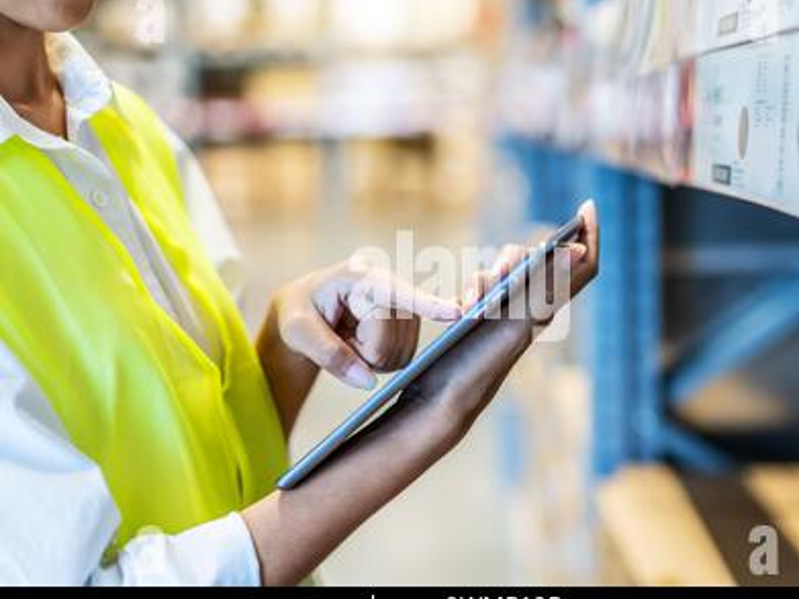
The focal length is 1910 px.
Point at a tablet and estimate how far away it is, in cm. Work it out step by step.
Position in the image: (430, 354)
Edges: (278, 487), (581, 219)
Apparent span = √((581 - 278)² + (487 - 219)²) = 405 px
Physical span ≈ 24.0 cm
Depth = focal length · physical span / apparent span = 1910 · 24.0 / 405 = 113.2 cm
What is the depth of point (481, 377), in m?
1.178
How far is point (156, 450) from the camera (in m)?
1.275
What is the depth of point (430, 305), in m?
1.197
